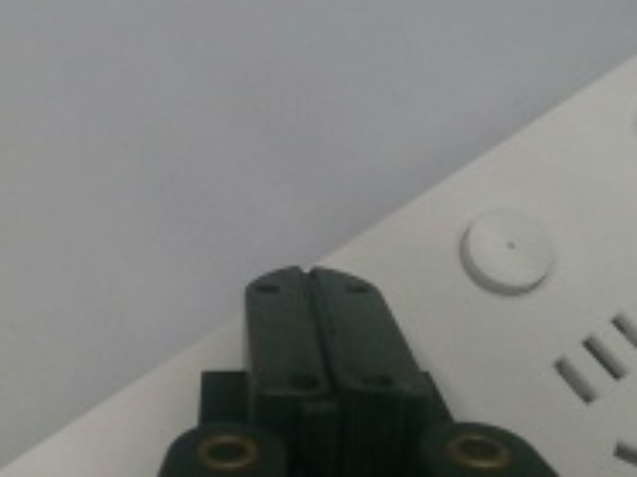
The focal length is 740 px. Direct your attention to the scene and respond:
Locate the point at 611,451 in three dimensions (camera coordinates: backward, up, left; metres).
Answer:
(-0.114, -0.032, -0.043)

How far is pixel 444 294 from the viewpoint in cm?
12.3

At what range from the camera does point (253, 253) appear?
0.521 ft

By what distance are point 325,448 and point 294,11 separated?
14.0cm

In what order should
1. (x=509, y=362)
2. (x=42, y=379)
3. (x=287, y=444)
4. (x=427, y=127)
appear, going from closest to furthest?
(x=287, y=444), (x=509, y=362), (x=42, y=379), (x=427, y=127)

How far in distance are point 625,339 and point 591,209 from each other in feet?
0.077

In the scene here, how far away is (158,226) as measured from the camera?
159 millimetres

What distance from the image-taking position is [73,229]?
0.157 meters

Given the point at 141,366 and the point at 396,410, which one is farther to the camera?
the point at 141,366

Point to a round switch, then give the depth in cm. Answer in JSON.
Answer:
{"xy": [509, 250], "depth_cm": 12.6}

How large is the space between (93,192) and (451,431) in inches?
4.39

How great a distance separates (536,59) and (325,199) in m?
0.066

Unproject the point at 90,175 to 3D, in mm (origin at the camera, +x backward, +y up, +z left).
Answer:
(-163, 14, 52)

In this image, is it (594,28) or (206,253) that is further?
(594,28)

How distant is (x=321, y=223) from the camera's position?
16.4cm

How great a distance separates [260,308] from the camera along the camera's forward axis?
93mm

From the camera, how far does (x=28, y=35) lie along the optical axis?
180 mm

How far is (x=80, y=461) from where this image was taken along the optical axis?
10.4cm
